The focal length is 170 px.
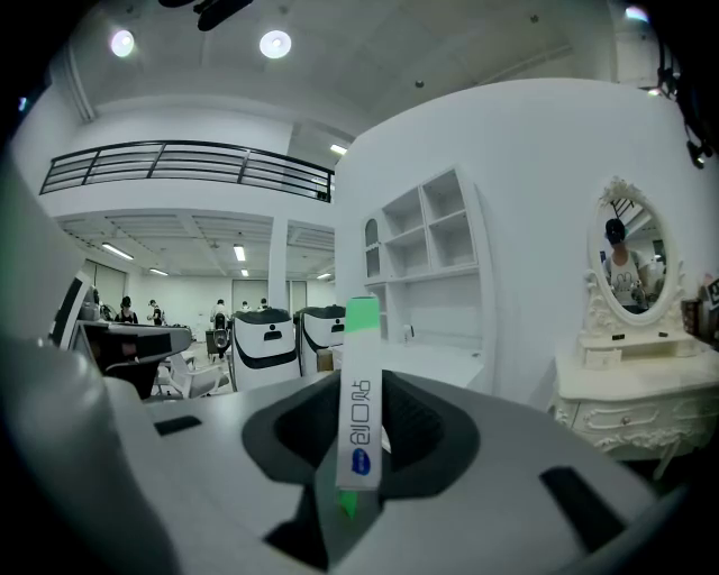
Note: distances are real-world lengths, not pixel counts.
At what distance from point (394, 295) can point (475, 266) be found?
700mm

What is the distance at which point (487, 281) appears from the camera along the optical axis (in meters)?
0.801

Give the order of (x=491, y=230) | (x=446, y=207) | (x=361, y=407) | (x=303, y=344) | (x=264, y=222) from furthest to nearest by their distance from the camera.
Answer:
1. (x=264, y=222)
2. (x=303, y=344)
3. (x=446, y=207)
4. (x=491, y=230)
5. (x=361, y=407)

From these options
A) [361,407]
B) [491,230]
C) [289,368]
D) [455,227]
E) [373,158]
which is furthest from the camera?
[373,158]

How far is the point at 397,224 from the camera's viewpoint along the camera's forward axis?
1509 mm

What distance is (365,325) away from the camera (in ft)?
0.351

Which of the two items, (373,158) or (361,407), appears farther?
(373,158)

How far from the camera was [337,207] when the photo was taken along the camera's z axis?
9.224 feet

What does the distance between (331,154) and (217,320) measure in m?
5.013

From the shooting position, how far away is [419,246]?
138.3cm

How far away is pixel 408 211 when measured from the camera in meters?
1.454

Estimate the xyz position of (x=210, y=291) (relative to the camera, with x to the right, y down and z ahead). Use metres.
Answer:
(-5.078, 0.203, 4.564)

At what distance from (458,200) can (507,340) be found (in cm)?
101.8

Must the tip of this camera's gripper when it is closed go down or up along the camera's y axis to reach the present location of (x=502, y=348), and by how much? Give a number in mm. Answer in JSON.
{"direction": "down", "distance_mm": 342}

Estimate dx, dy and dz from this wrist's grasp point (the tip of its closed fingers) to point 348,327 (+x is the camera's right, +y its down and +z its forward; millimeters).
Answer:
(-2, -26, 0)

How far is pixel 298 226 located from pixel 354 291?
1518mm

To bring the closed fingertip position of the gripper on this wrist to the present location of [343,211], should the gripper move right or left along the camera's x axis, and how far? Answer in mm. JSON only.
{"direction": "left", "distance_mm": 299}

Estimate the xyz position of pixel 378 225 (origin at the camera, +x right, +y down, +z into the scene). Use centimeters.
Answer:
(14.1, -53.6, 145.1)

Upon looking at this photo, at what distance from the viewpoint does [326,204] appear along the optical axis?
2.768 m

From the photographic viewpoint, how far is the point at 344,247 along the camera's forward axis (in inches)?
99.18

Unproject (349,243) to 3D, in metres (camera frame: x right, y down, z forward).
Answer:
(-0.174, -0.607, 2.378)

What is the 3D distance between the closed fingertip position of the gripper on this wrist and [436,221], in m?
1.109

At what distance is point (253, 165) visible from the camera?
89.66 inches

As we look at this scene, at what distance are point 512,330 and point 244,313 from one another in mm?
2061

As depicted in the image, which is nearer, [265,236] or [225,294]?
[265,236]

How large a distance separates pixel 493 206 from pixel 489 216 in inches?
3.00

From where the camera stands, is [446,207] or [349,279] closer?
[446,207]
